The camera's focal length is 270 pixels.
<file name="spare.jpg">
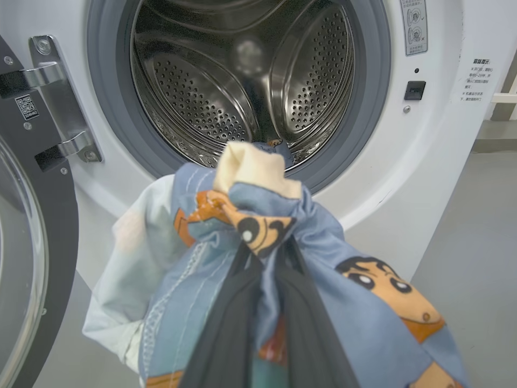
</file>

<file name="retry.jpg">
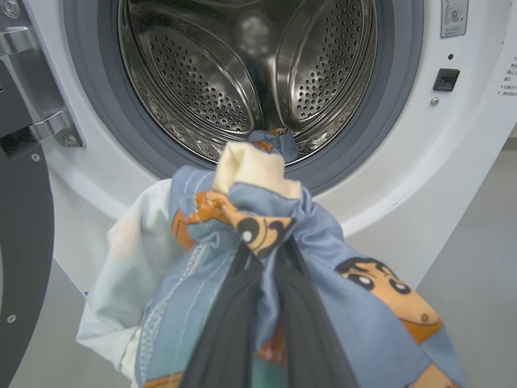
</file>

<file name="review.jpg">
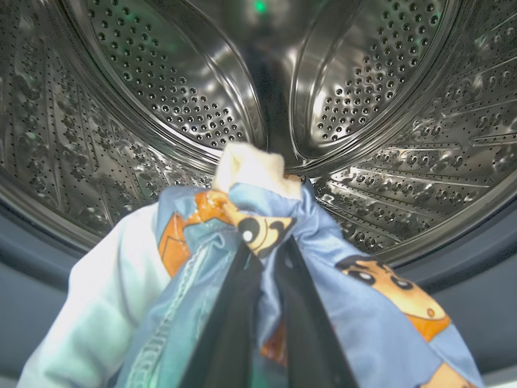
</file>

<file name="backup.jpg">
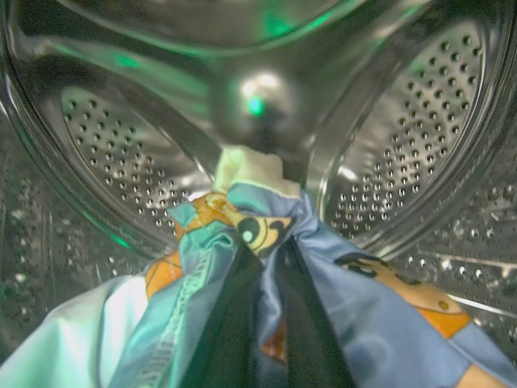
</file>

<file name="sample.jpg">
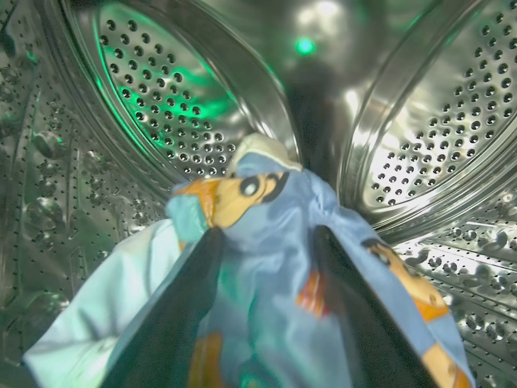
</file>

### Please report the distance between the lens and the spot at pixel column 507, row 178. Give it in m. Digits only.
0.260

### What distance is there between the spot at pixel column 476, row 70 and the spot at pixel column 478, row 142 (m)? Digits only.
0.076

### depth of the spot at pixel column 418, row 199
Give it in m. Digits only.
0.319

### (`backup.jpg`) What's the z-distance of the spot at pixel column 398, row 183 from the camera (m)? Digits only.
0.314

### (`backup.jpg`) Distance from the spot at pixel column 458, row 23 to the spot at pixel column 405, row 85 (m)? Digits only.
0.068

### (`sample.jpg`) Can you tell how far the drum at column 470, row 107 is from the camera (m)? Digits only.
0.263

